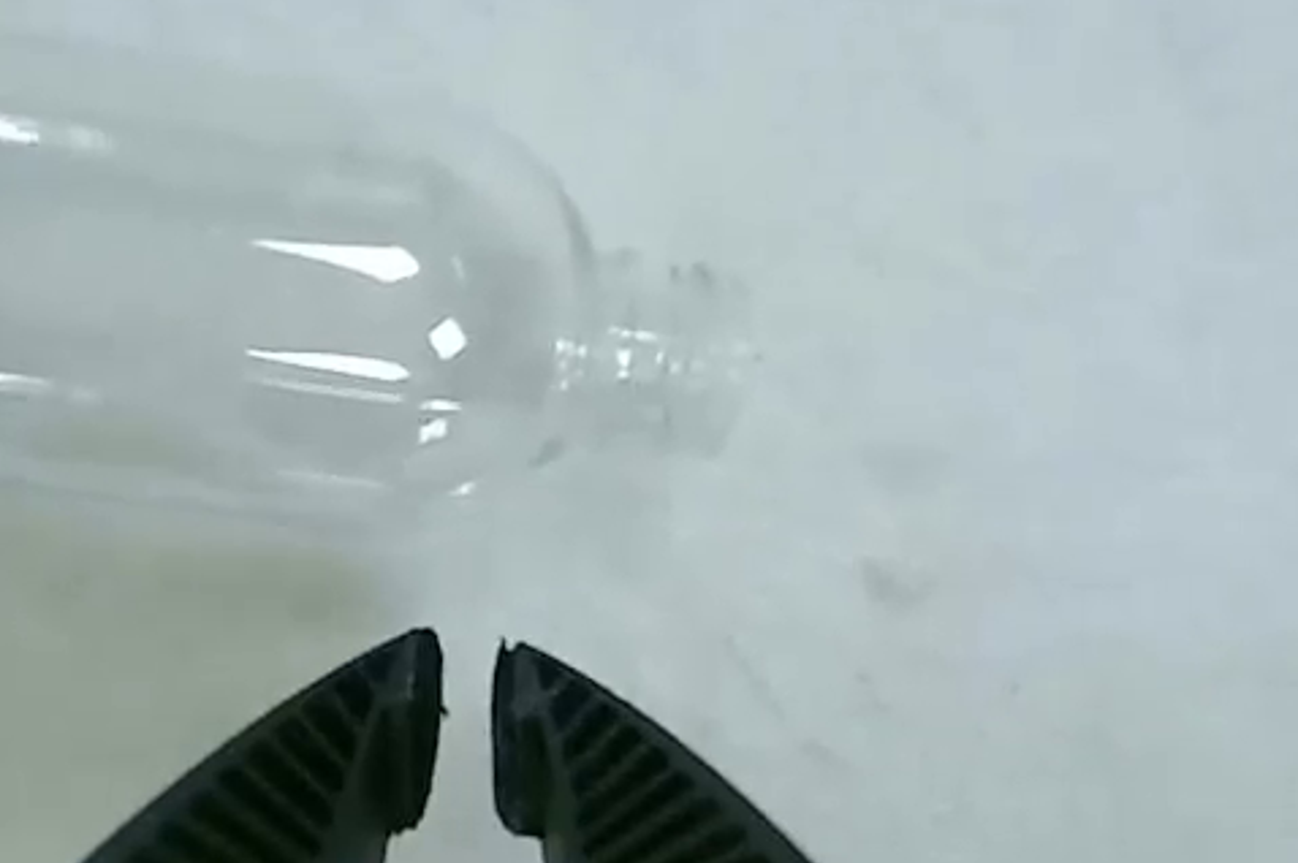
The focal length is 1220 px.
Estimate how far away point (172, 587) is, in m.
0.152
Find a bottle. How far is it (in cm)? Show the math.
Pixel: (61, 270)
Opposite edges: (152, 501), (201, 70)
Size in the image = sqrt((201 - 152)^2 + (501 - 70)^2) = 434 px
Real size: about 5.0 cm
Depth = focal length * real size / size in the image = 1220 * 5.0 / 434 = 14.1 cm
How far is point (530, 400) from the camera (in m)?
0.147
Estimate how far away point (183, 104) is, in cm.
13.7
